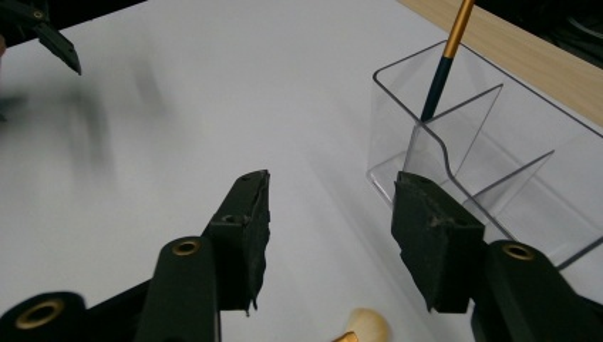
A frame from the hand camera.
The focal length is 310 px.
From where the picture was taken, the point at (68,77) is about 39.8 cm away.
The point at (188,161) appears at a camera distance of 29.5 cm.
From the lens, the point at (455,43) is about 18.1 cm away.
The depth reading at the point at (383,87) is 17.2 cm.
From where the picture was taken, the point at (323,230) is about 23.8 cm away.
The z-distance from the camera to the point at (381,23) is 38.0 cm.
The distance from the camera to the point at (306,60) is 35.8 cm.
